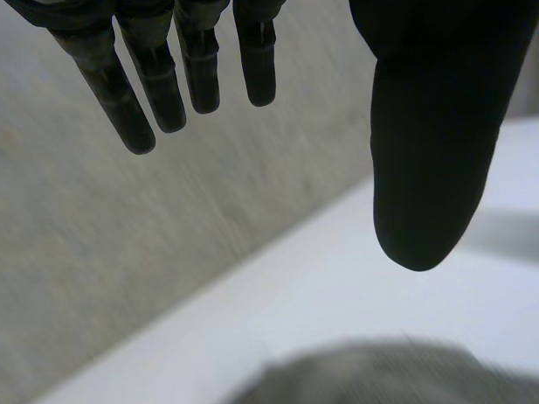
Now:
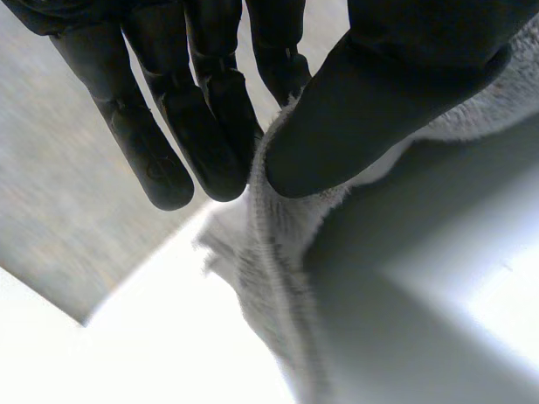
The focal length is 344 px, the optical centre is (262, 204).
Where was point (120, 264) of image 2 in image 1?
[25, 389]
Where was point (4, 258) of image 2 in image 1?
out of view
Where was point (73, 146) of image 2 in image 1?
[13, 264]
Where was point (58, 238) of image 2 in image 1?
out of view
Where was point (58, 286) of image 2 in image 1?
out of view
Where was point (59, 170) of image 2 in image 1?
out of view
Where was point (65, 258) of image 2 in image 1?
out of view
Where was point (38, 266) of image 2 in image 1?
out of view
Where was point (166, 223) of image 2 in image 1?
[88, 349]
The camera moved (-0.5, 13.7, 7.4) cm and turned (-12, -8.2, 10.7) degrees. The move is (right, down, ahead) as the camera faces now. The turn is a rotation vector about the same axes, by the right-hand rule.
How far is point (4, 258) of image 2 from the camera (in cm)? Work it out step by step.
Same point in image 1: out of view, so can't triangulate
Depth ~ 55.2 cm
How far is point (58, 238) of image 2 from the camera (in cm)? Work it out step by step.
Same point in image 1: out of view, so can't triangulate
Depth ~ 57.3 cm
